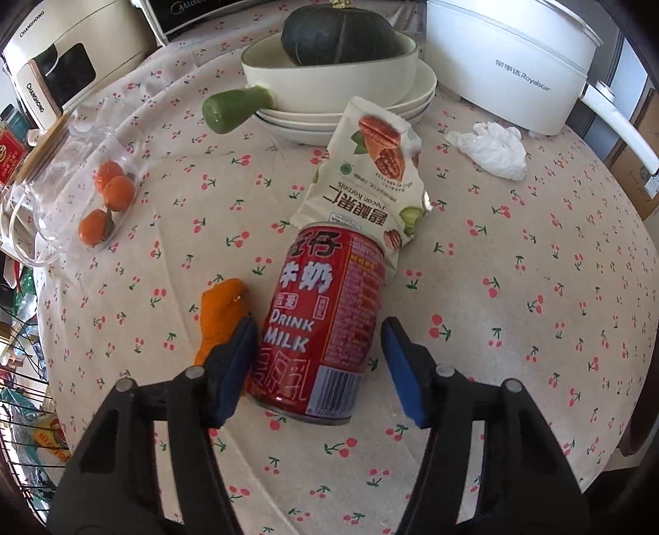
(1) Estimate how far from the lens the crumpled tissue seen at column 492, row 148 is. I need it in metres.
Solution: 0.149 metres
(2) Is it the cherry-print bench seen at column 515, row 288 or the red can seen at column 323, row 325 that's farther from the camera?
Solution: the cherry-print bench
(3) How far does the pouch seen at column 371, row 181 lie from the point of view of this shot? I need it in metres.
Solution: 0.153 metres
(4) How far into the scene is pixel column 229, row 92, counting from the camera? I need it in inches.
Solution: 5.4 inches
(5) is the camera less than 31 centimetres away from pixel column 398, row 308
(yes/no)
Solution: yes
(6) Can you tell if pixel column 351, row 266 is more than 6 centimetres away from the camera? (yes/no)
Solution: yes
